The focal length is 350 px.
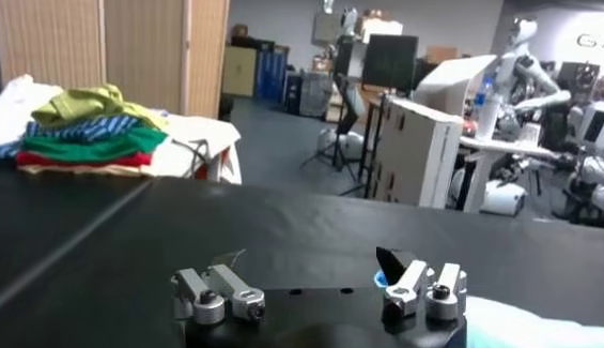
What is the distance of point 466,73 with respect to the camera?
2.421m

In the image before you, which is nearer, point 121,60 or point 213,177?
point 213,177

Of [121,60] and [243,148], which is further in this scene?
[243,148]

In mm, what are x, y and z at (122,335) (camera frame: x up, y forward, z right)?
(-145, 312, -161)

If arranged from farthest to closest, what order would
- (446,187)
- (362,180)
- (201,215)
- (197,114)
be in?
1. (362,180)
2. (197,114)
3. (446,187)
4. (201,215)

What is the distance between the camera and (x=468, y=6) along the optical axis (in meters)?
6.598

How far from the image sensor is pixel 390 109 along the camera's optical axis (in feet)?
6.194

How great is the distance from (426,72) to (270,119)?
286.8 centimetres

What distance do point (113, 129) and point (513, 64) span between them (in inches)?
116.56

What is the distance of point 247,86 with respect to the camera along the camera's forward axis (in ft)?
24.192

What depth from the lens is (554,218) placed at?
301.7 cm

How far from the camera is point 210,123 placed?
1.171 meters

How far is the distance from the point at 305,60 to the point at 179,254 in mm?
7249

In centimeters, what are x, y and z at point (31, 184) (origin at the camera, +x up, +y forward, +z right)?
(-1.8, 57.4, -45.0)

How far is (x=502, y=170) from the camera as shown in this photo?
2.298 metres

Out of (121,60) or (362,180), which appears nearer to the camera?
(121,60)

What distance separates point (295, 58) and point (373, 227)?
23.368 feet

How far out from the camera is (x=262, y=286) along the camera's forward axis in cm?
40.2

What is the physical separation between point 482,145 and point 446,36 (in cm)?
631.0

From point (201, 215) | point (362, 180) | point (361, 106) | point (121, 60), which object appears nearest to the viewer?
point (201, 215)

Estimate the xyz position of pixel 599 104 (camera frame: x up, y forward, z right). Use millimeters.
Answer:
(368, 1853, 1578)

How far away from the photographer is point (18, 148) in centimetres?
66.3

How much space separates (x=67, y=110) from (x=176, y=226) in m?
0.385
